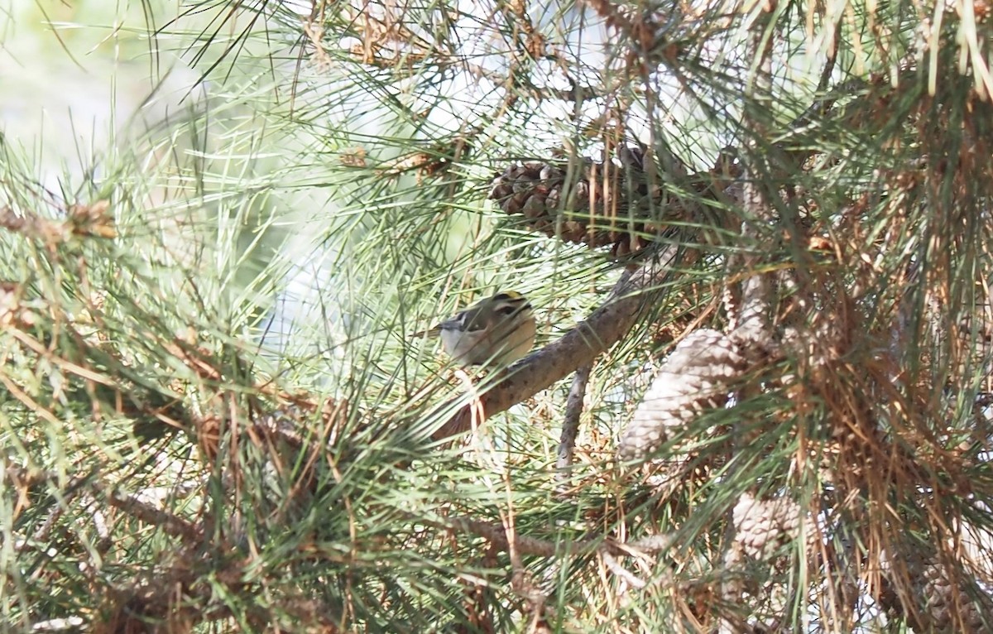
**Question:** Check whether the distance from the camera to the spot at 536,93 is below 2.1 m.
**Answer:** yep

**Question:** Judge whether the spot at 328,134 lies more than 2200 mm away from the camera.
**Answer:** nope

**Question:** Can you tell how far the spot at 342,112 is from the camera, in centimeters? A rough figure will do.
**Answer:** about 108 cm

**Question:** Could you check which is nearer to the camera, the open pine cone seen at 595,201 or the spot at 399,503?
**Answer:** the spot at 399,503

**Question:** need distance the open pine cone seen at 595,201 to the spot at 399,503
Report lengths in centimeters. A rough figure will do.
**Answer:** about 31 cm

